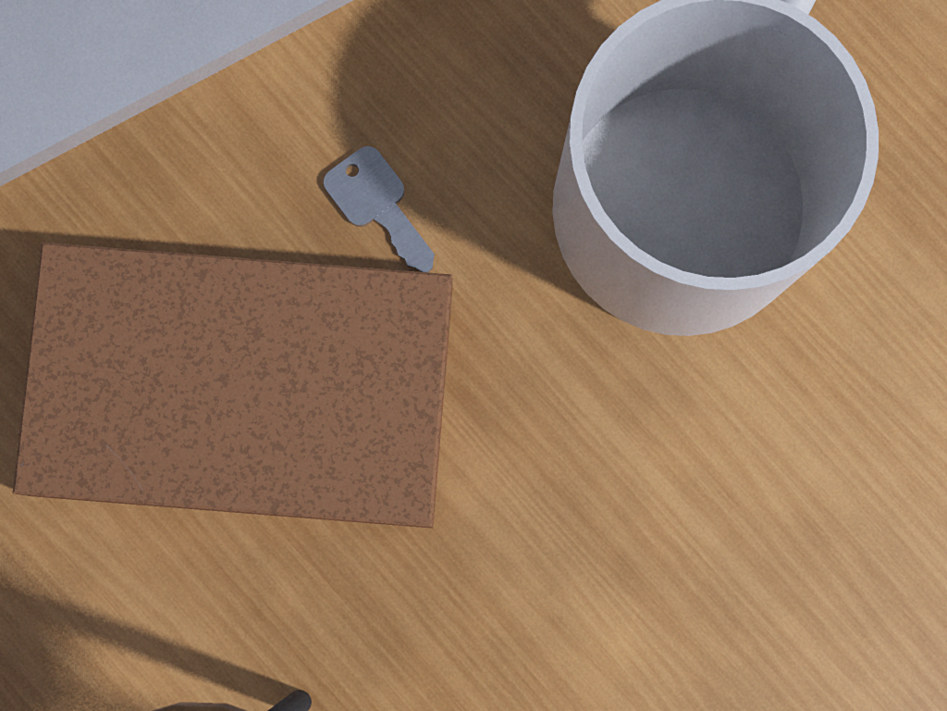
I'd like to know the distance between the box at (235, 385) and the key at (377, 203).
7.0 centimeters
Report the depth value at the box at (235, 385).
44.6 centimeters
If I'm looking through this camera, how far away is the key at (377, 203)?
47.1 centimeters
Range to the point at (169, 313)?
44.9 centimeters
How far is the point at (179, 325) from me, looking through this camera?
44.8 centimeters
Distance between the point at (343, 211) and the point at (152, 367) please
7.3 centimeters
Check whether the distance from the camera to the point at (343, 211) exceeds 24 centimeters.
yes
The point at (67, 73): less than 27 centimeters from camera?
no
